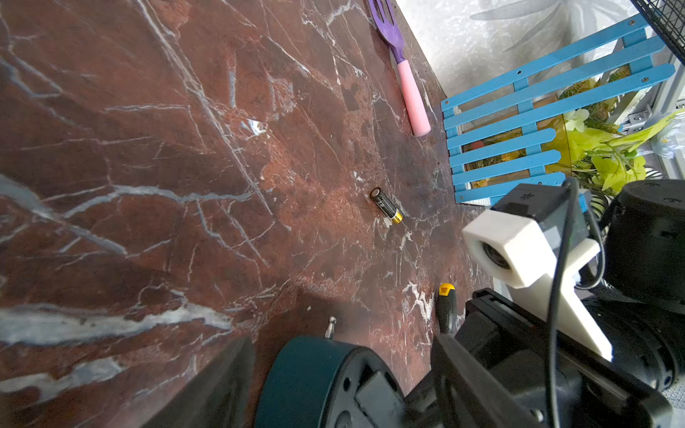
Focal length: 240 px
<question>What's the depth to point (442, 46)?</question>
<answer>504mm.</answer>
<question>Compared with point (60, 311), is point (389, 65) closer to the camera?</question>
<answer>No.</answer>
<question>In this image, which is closer: point (418, 266) or point (493, 317)?</question>
<answer>Point (493, 317).</answer>
